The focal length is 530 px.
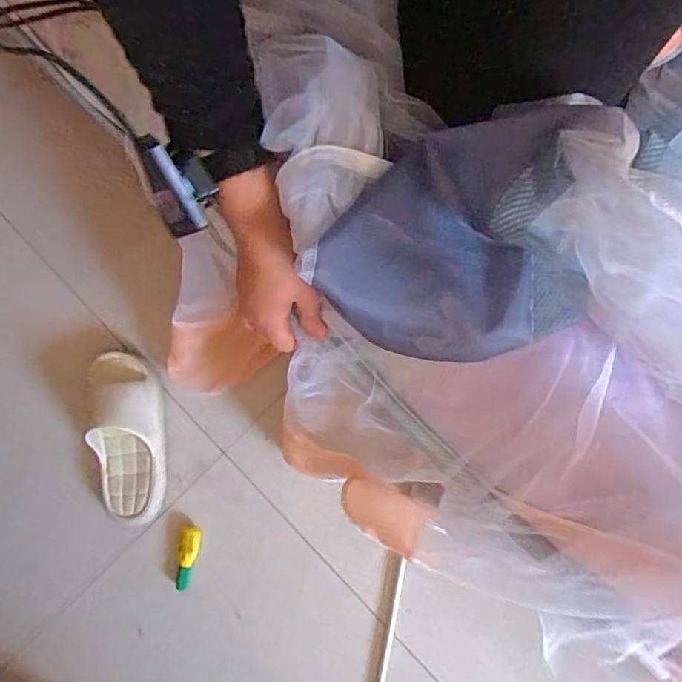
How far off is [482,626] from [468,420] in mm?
591

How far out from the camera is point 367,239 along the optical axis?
0.395m

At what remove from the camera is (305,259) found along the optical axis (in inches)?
14.81

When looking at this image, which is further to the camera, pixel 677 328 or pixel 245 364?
pixel 245 364

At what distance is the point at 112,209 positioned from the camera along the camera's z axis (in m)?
1.383

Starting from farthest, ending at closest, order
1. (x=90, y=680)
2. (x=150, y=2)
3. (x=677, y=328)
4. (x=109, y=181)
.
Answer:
(x=109, y=181)
(x=90, y=680)
(x=677, y=328)
(x=150, y=2)

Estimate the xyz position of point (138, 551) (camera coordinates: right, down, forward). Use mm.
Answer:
(-333, 345, 868)

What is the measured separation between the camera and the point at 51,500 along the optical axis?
3.179 feet

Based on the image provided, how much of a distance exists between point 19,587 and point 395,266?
0.882 m

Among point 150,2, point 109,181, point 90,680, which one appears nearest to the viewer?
point 150,2

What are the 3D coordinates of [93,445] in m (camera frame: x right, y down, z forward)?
(-0.395, 0.166, 0.846)

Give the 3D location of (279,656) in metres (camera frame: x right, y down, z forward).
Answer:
(-0.103, 0.529, 0.888)

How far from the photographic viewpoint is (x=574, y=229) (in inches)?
16.50

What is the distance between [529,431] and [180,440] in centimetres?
63.9

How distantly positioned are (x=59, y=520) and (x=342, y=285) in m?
0.842

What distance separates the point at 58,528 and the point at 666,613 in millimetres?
926

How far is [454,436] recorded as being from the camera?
458 mm

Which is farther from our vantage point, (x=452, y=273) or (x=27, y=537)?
(x=27, y=537)

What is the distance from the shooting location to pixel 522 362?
0.452m

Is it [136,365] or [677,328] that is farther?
[136,365]

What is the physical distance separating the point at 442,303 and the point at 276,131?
18.1cm

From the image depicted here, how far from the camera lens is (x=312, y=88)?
15.04 inches

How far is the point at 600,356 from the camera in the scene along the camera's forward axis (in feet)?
1.463
